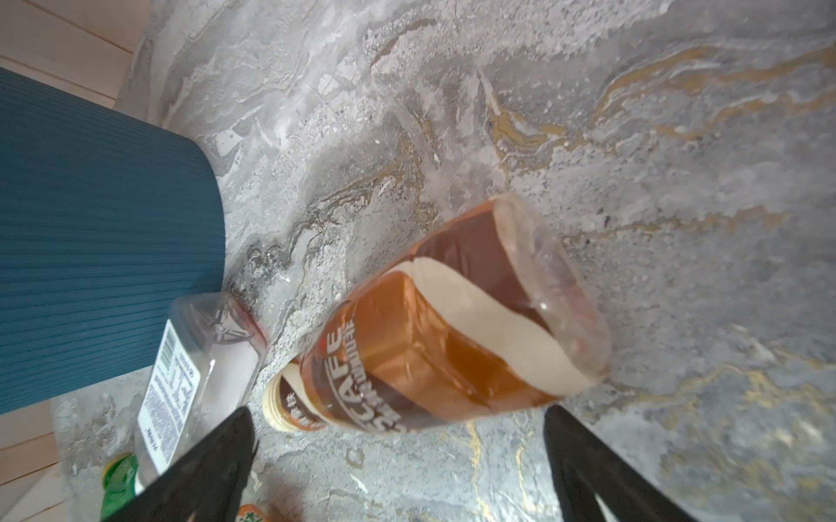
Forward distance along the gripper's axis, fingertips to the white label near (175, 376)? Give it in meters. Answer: 0.078 m.
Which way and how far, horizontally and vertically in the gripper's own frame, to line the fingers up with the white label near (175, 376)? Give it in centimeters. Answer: Left: 14.4 cm / down: 6.5 cm.
